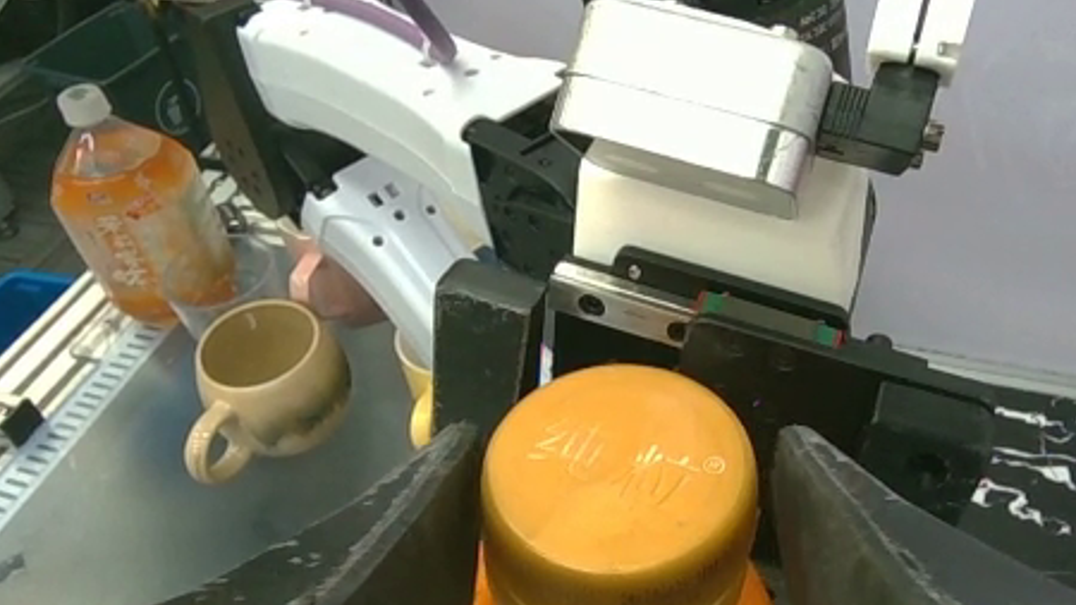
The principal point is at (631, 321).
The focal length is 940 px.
Query: camera frame is x right, y down, z forward. where is the beige mug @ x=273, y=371, in cm?
Result: (-25.7, 3.7, 67.2)
Query: What is the 3D position of the orange bottle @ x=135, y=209 relative to the camera, given as x, y, z in cm with axes x right, y down, z forward?
Result: (-37.2, -8.4, 69.7)
